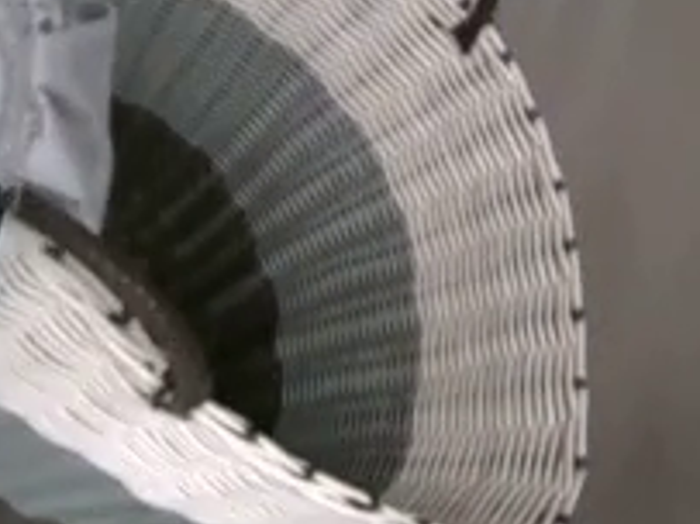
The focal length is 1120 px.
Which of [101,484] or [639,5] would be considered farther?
[639,5]

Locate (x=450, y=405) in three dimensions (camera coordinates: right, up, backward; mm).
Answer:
(63, -90, -713)

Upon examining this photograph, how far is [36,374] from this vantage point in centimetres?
52.4

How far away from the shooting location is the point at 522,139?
67.0cm

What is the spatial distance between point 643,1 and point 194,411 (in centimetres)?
99.8

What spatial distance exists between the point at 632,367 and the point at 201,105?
0.602 m

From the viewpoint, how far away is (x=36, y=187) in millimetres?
410

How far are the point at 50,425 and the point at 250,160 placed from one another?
32.5 centimetres

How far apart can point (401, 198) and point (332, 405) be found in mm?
160

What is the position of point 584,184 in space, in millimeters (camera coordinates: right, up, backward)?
(271, 91, -1295)

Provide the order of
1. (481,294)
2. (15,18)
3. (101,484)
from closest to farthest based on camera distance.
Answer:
(15,18), (101,484), (481,294)

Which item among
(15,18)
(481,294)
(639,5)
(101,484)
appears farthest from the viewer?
(639,5)

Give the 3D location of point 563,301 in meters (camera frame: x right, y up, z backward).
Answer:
(0.124, -0.022, -0.650)

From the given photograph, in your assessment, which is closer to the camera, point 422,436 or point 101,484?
point 101,484

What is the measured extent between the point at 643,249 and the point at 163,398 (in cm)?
84.1

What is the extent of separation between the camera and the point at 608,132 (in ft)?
4.240

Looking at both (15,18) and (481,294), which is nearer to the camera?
(15,18)

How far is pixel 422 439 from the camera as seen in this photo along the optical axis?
0.723m

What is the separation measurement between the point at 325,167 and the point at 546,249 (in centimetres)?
19.6

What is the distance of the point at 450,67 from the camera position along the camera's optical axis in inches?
26.74

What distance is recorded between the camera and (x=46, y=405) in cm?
54.3

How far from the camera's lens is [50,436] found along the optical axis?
574 mm

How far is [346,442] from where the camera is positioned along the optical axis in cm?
77.5
